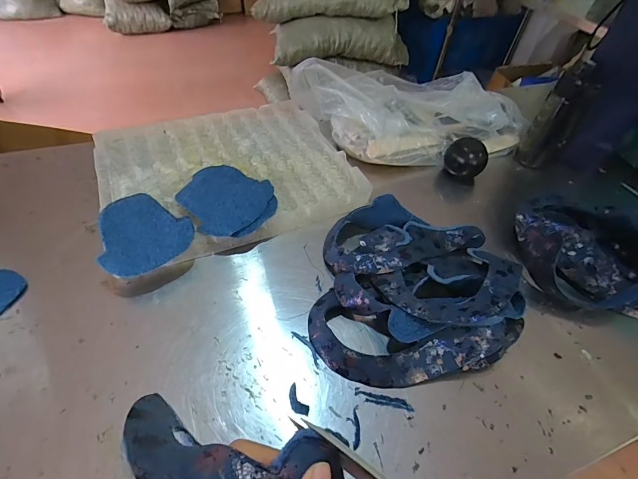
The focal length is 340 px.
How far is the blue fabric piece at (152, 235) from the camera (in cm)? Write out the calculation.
Edge pixels: (99, 233), (194, 233)
True span ≈ 14.3 cm
Span in the image = 194 - 99 = 95 px
Depth = focal length · true span / span in the image = 340 · 14.3 / 95 = 51.2 cm
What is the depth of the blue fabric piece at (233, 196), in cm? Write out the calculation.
Edge pixels: (175, 200), (277, 200)
True span ≈ 17.2 cm
Span in the image = 277 - 175 = 102 px
Depth = focal length · true span / span in the image = 340 · 17.2 / 102 = 57.3 cm
